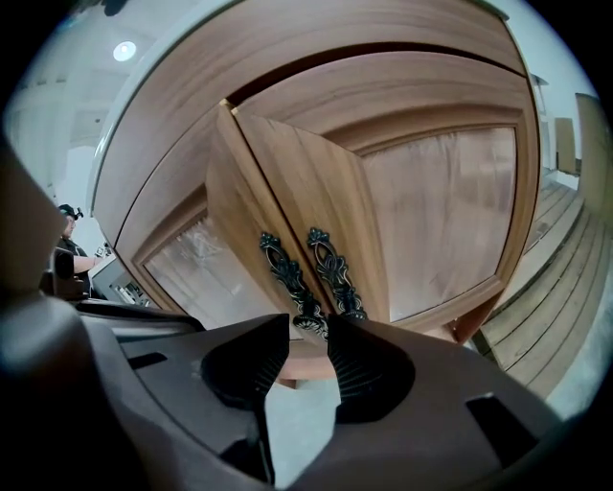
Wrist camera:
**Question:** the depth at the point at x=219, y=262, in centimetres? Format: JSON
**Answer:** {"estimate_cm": 11.5}

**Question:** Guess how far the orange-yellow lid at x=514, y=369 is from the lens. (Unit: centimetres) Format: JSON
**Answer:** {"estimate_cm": null}

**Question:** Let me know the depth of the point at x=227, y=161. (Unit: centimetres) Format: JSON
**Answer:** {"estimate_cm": 6.6}

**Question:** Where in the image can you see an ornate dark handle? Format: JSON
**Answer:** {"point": [284, 272]}

